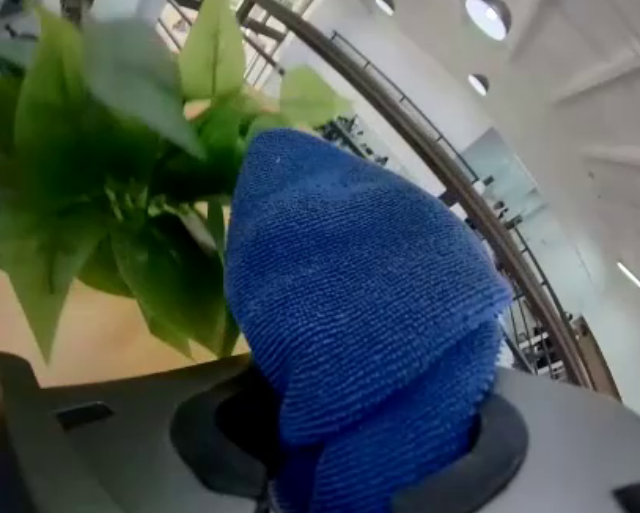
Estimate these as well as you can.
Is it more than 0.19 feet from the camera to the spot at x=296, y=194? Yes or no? yes
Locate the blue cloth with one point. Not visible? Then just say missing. x=349, y=295
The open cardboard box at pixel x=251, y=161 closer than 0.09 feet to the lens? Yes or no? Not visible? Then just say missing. missing
